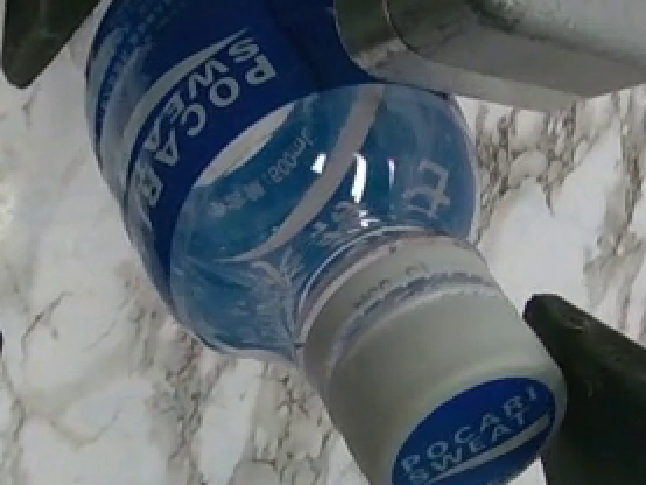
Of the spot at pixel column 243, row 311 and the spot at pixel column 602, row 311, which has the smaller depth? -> spot at pixel column 243, row 311
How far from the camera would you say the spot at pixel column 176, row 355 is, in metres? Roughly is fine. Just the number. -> 0.41
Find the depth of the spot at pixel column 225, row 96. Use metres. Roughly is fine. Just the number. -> 0.14
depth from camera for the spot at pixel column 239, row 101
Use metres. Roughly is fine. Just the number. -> 0.14
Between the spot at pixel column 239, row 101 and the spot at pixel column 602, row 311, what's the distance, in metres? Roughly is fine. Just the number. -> 0.41
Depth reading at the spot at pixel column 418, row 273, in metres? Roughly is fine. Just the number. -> 0.12
